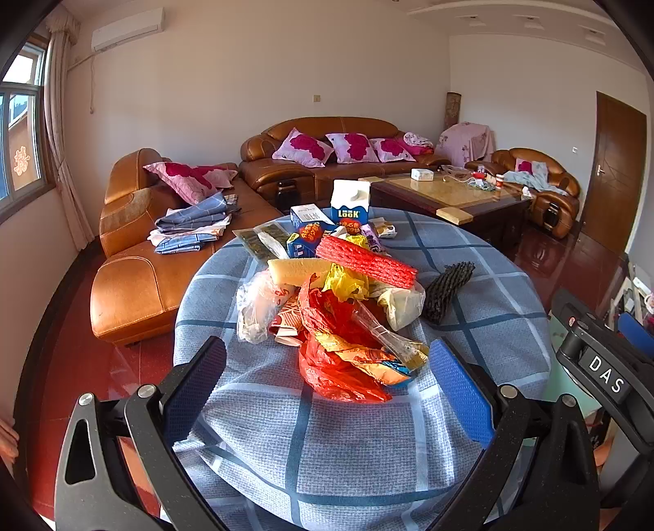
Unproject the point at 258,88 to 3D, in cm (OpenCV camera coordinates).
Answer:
(-74.1, -193.0, 212.2)

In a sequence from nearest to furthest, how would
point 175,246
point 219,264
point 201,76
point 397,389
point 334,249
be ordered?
point 397,389
point 334,249
point 219,264
point 175,246
point 201,76

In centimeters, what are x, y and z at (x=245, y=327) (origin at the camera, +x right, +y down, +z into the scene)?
(-9.4, 6.8, 27.4)

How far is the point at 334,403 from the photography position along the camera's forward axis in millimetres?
209

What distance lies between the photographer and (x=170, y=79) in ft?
5.26

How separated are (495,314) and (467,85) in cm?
464.0

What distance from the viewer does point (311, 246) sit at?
0.36m

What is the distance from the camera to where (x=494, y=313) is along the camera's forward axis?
0.29 m

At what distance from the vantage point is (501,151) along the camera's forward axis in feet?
8.79

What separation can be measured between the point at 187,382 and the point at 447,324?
0.31 meters

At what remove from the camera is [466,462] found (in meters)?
0.14

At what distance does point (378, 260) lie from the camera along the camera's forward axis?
0.875 ft

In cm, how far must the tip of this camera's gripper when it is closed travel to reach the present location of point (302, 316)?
11.4

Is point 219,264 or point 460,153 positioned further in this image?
point 460,153

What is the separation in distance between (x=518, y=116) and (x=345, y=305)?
421.2 centimetres

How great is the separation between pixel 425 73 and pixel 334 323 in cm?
443.0

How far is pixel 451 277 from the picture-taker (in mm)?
323

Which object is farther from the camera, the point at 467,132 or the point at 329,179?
the point at 467,132

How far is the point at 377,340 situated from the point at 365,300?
0.06m

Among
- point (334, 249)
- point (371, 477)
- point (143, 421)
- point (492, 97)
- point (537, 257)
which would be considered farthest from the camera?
point (492, 97)

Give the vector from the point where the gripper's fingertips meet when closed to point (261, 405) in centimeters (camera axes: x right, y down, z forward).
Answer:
(-6.0, 9.2, 7.2)

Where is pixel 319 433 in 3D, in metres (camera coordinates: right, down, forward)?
(-0.007, 0.140, 0.182)

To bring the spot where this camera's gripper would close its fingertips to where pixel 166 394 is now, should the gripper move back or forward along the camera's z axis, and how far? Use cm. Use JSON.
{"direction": "back", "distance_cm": 6.6}

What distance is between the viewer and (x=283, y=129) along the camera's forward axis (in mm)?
2260

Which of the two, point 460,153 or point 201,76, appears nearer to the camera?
point 201,76

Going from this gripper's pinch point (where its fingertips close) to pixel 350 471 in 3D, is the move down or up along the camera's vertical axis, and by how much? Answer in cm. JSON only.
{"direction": "down", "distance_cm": 12.6}

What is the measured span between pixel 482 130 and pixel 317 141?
2.64 metres
